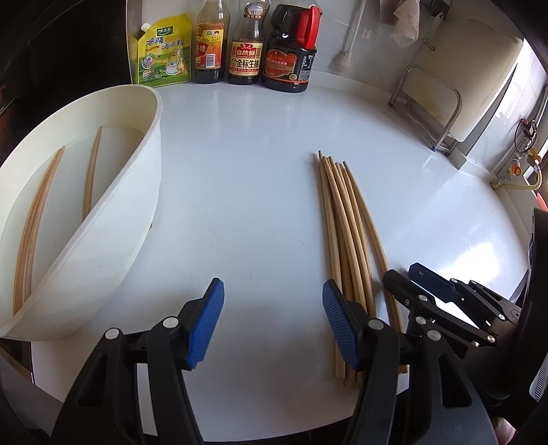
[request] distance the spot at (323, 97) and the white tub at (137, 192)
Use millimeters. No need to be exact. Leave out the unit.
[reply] 419
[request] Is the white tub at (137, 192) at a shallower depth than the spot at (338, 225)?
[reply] yes
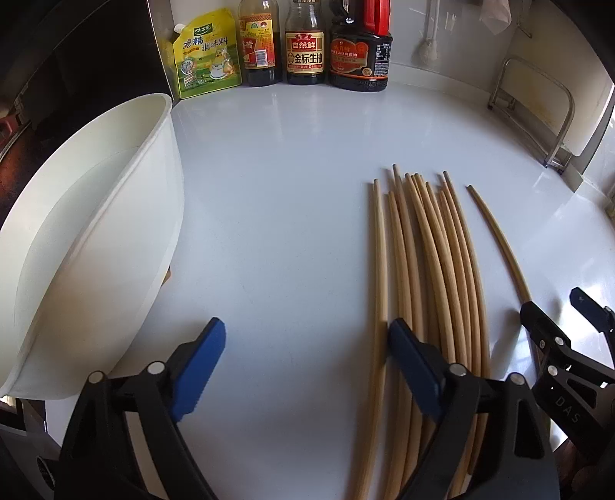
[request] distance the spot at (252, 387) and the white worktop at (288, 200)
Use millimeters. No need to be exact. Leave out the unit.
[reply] 125
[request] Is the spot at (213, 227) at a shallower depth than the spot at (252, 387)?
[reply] no
